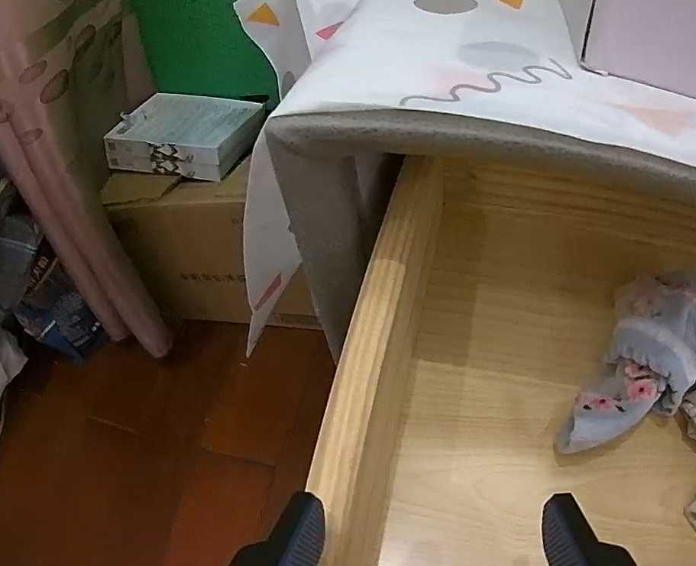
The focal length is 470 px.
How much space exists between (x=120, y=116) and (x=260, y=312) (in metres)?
0.435

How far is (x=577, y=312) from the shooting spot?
237 millimetres

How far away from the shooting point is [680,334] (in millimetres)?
178

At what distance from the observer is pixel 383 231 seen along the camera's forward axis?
196 millimetres

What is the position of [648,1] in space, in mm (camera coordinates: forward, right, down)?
(119, 96, -107)

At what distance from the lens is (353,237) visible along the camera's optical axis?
197 mm

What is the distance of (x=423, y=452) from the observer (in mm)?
201

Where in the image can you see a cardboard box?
(188, 253)

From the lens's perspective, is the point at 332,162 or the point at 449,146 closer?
the point at 449,146

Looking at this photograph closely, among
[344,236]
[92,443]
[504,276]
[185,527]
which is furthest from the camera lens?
[92,443]

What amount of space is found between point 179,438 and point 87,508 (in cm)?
17.8

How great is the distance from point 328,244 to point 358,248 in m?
0.015

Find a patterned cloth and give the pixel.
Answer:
(440, 39)

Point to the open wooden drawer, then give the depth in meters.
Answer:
[364,398], 0.148 meters

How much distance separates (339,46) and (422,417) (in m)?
0.169

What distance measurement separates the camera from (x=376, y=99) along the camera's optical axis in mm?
140

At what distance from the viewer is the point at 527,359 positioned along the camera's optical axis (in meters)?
0.223

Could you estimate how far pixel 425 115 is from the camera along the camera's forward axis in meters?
0.133

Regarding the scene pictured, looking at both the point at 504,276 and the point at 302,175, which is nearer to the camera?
the point at 302,175

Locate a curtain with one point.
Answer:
(4, 100)

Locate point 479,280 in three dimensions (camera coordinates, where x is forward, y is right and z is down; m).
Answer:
(0.258, 0.073, -0.002)
